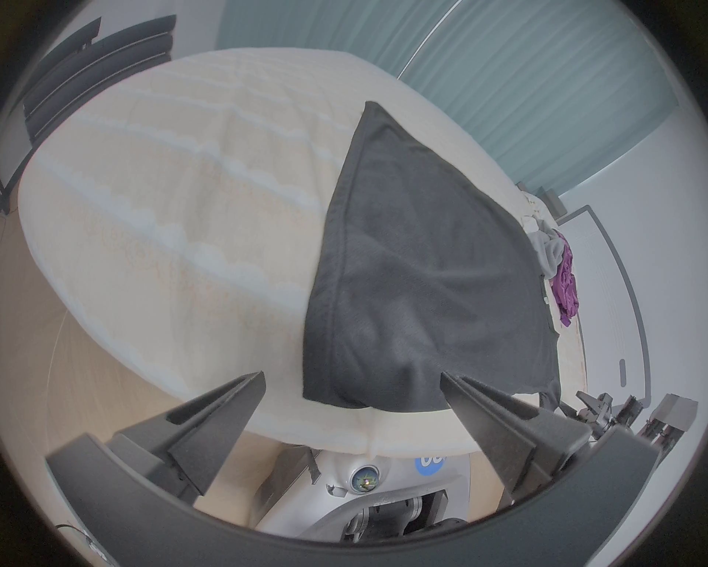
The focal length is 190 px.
How far back from the lens is the surface at <490, 344>?
A. 0.10 metres
B. 0.05 metres
C. 0.18 metres
Answer: C
distance the surface at <288, 171> and the surface at <463, 387>
A. 0.63 metres
B. 0.34 metres
C. 0.19 metres
D. 0.10 metres
Answer: C
Using depth, how far is the surface at <303, 191> from the surface at <436, 323>?
A. 0.15 metres
B. 0.10 metres
Answer: A
Give me the range from the camera to the surface at <288, 171>.
A. 0.14 metres
B. 0.03 metres
C. 0.05 metres
D. 0.08 metres
Answer: A
Camera distance of the surface at <436, 323>?
A. 0.31 metres
B. 0.22 metres
C. 0.45 metres
D. 0.15 metres
Answer: D
